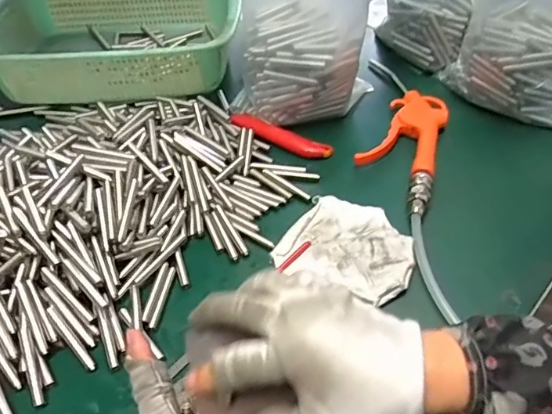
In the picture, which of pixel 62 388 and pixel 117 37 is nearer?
pixel 62 388

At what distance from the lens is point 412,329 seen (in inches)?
10.49

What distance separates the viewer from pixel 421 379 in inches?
9.34

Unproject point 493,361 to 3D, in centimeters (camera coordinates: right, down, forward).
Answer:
(12.0, 8.5, 24.4)

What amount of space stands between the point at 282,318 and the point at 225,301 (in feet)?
0.135

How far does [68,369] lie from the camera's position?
0.367m

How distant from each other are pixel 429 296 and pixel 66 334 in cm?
28.3

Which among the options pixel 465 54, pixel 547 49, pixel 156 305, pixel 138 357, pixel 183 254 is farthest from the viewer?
pixel 465 54

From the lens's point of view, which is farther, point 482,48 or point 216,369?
point 482,48

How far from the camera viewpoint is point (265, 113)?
1.759ft

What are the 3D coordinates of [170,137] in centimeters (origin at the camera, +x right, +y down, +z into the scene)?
(-10.4, -7.0, 50.4)

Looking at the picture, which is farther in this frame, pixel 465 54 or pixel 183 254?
pixel 465 54

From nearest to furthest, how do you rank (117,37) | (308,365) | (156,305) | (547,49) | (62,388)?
1. (308,365)
2. (62,388)
3. (156,305)
4. (547,49)
5. (117,37)

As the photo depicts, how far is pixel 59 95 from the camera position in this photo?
0.584 meters

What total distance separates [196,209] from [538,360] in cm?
31.8

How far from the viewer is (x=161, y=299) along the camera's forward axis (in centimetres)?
39.9

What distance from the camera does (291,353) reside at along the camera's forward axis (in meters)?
0.242

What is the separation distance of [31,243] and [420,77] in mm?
502

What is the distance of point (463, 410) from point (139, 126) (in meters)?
0.398

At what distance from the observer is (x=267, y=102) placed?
1.724ft

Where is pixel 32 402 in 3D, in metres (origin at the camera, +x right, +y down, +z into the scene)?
(-0.168, 0.137, 0.349)

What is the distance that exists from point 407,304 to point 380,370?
0.495ft

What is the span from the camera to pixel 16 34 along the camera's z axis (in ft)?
2.150
